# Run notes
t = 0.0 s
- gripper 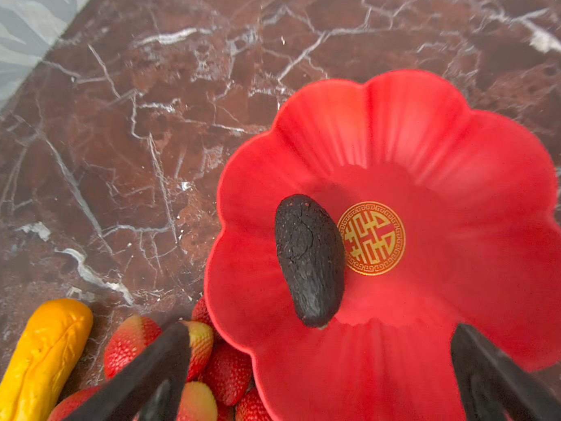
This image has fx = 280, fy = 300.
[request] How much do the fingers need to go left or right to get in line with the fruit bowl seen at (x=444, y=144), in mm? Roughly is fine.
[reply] 109 millimeters right.
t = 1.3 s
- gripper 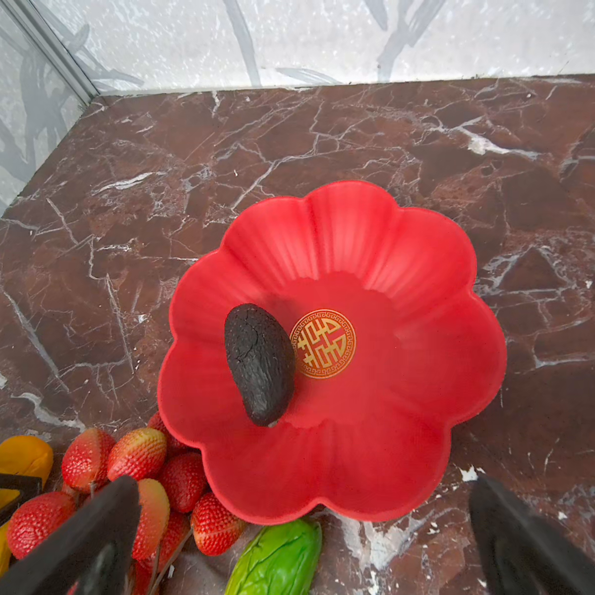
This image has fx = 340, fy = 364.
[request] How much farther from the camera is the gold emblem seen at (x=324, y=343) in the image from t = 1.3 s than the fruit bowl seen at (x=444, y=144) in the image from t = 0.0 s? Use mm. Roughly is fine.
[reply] 61 millimeters.
